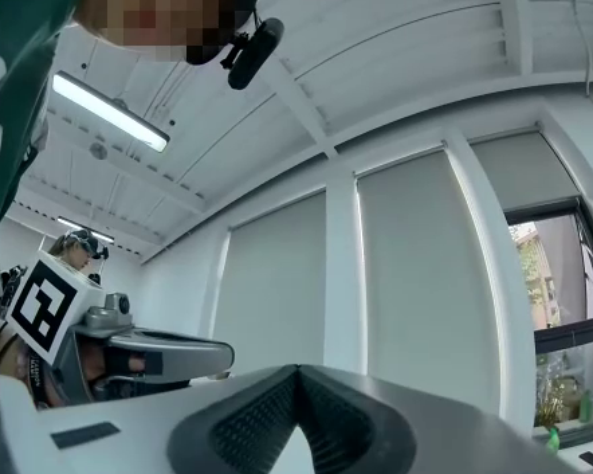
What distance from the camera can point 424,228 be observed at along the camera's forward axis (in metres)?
1.099

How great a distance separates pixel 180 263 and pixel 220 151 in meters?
1.612

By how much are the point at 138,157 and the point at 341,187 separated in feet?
6.449

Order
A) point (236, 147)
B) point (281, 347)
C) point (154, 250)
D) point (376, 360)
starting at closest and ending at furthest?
point (376, 360) → point (281, 347) → point (236, 147) → point (154, 250)

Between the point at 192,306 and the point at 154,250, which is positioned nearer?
the point at 192,306

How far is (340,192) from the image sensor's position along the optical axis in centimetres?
141.5

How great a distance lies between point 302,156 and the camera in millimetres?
1613

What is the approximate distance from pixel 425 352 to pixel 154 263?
12.970 feet

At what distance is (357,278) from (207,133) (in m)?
1.639

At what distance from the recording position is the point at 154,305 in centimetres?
258.1

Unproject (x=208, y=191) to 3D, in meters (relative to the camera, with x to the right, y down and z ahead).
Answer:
(-0.988, -0.527, 2.199)

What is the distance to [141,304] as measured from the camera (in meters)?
2.994

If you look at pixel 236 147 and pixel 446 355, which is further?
pixel 236 147

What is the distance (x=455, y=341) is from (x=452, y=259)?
43.5cm

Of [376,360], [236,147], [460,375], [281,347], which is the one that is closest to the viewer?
[460,375]

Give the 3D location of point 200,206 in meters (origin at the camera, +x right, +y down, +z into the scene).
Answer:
(-1.118, -0.375, 2.267)

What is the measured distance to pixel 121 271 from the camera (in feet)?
10.422

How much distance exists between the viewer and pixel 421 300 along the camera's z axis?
0.953m

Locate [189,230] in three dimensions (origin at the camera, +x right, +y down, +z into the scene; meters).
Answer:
(-1.489, -0.116, 2.678)

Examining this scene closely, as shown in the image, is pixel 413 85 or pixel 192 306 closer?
pixel 413 85

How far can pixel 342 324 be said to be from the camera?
3.300 feet

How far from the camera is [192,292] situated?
2.055 metres

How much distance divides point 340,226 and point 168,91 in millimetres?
1605
